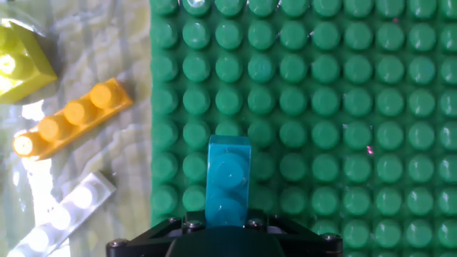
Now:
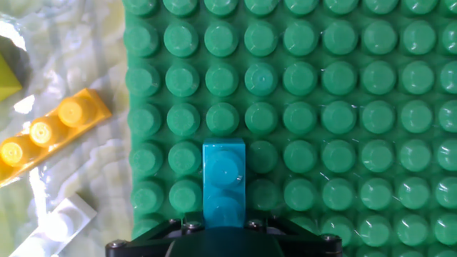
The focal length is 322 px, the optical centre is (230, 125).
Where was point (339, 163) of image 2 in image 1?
[327, 139]
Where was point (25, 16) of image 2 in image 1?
[64, 19]
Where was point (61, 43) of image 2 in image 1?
[93, 42]
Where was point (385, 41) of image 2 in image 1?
[363, 39]
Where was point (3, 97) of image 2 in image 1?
[41, 85]
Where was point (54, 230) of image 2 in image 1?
[80, 198]
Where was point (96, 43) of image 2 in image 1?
[122, 42]
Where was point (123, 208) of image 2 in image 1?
[140, 185]
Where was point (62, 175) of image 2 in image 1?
[87, 155]
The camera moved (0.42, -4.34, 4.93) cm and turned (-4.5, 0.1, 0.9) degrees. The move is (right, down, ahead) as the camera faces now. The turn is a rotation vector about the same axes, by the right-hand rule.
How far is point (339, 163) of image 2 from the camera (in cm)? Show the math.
Same point in image 1: (327, 139)
Lens distortion: small
With the camera's turn undone = (327, 139) rotated by (4.5, -0.1, -0.9) degrees = (326, 112)
Disparity in y = 112 - 163 = -51 px
Pixels from centre = 112 - 125 = -13 px
Depth = (focal length * move down - pixels from centre * move ahead) / disparity = (322 * (-4.34) - (-13) * 4.93) / (-51) = (-1397.48 - (-64.09)) / (-51) = -1333.39 / (-51) = 26.1 cm
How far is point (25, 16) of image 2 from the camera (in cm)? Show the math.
Same point in image 1: (64, 19)
Lens distortion: small
With the camera's turn undone = (64, 19) rotated by (4.5, -0.1, -0.9) degrees = (56, -7)
Disparity in x = 56 - 25 = 31 px
Pixels from centre = 56 - 230 = -174 px
Depth = (focal length * move right - pixels from centre * move ahead) / disparity = (322 * 0.42 - (-174) * 4.93) / 31 = (135.24 - (-857.82)) / 31 = 993.06 / 31 = 32.0 cm
